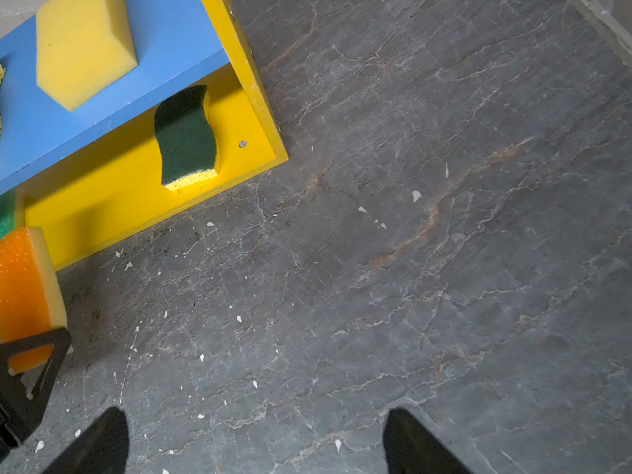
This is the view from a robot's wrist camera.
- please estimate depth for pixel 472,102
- It's about 0.333 m away.
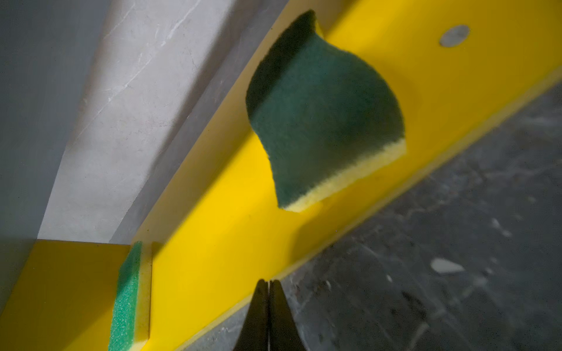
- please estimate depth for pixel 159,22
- It's about 0.290 m away.
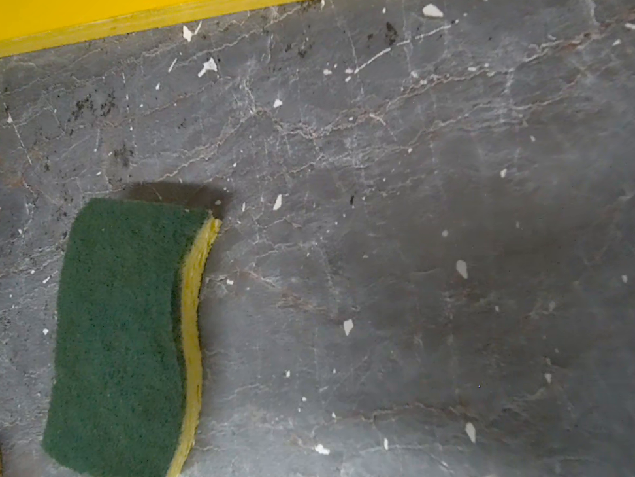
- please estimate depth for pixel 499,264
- It's about 0.166 m away.
